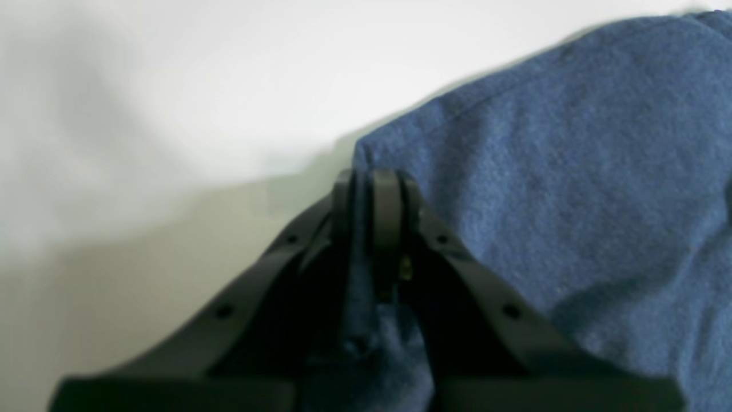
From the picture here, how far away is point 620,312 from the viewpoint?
13.2 centimetres

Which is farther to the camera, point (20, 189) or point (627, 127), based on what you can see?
point (627, 127)

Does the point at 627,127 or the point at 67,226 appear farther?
the point at 627,127

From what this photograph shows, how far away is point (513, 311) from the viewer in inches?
2.54

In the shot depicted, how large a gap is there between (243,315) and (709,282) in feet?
0.647

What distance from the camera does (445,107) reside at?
13.2cm

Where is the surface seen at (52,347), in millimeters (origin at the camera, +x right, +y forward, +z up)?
(-106, 101, -46)

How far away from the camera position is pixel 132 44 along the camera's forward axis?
0.358 feet

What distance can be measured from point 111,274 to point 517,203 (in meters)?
0.154

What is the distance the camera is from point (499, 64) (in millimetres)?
133

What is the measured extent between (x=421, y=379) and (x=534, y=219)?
3.08 inches

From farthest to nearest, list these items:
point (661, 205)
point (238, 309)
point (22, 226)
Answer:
point (661, 205) > point (22, 226) > point (238, 309)

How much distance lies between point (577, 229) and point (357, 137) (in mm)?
101

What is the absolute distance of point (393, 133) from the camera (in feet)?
0.414

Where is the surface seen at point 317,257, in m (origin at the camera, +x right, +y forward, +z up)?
(-0.015, 0.082, -0.013)

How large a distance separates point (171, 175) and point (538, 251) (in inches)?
5.72

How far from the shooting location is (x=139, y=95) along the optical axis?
10.9cm

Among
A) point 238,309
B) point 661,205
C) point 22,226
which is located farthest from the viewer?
point 661,205

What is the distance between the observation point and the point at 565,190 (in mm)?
131

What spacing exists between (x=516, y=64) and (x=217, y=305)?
14.6 centimetres

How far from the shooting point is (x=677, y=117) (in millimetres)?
146

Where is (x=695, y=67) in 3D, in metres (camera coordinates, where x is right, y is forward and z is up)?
(0.156, 0.146, 0.068)

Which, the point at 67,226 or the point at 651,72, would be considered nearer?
the point at 67,226
